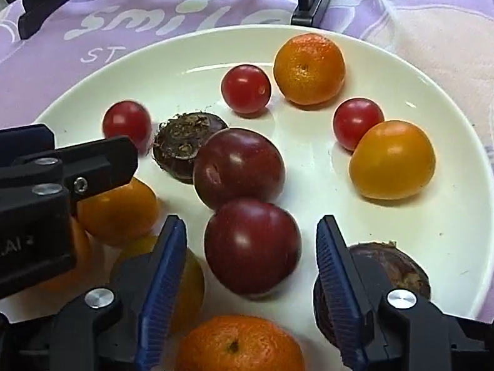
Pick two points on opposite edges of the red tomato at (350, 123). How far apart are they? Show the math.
Physical span ≈ 2.7 cm
Opposite edges: (336, 137), (373, 101)
Span in pixels = sqrt((373 - 336)^2 + (137 - 101)^2) = 52 px
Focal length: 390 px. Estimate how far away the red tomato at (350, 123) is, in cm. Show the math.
Depth = focal length * physical span / span in pixels = 390 * 2.7 / 52 = 20.2 cm
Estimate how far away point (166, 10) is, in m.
0.365
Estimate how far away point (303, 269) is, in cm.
16.1
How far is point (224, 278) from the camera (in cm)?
14.0
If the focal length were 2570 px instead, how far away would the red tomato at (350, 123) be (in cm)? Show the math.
Depth = focal length * physical span / span in pixels = 2570 * 2.7 / 52 = 133.4 cm
